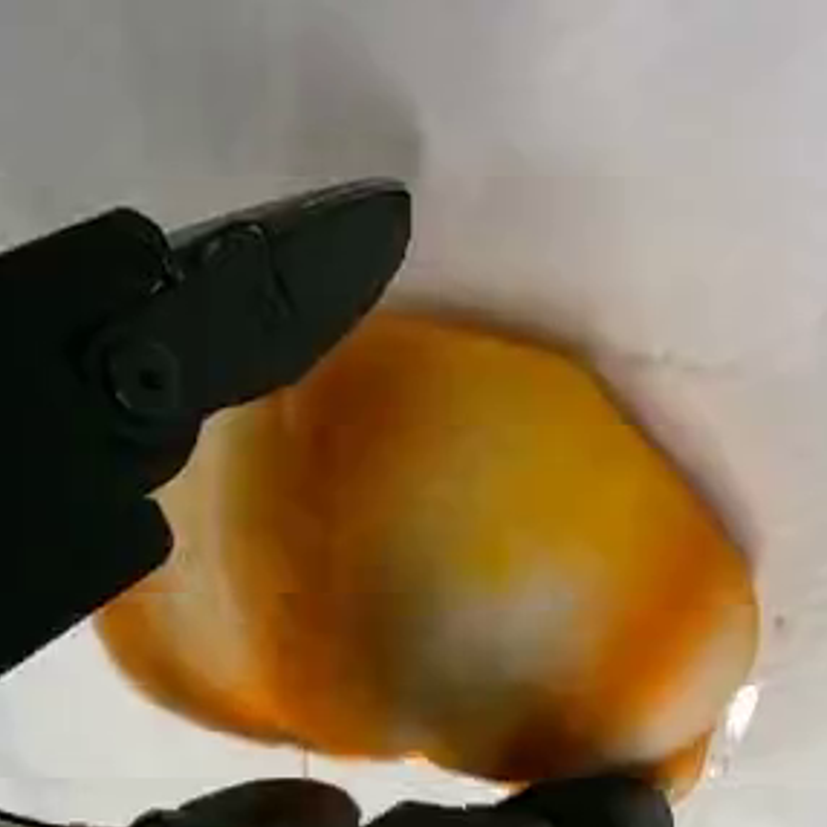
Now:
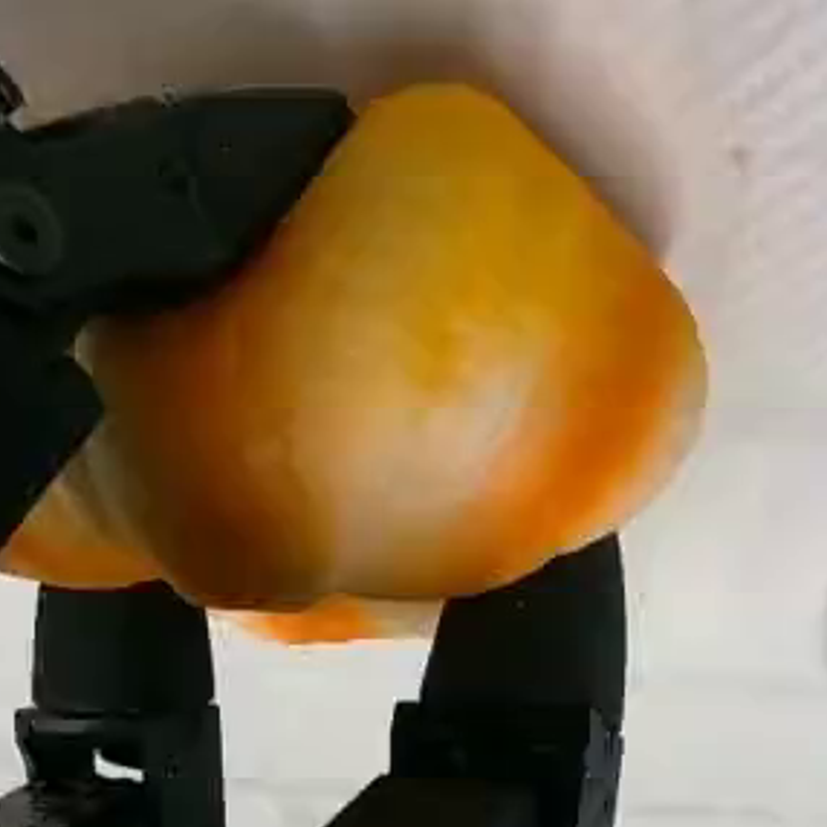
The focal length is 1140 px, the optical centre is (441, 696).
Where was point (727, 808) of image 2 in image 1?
out of view
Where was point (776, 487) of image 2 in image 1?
out of view
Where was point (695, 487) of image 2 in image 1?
out of view
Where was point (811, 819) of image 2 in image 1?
out of view
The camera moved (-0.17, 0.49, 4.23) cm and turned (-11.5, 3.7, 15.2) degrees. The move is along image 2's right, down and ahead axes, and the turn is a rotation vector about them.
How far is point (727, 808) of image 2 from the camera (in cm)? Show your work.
Match in image 1: out of view, so can't triangulate
Estimated depth ≈ 32.7 cm
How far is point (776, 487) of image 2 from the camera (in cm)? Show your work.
Match in image 1: out of view, so can't triangulate
Estimated depth ≈ 19.3 cm
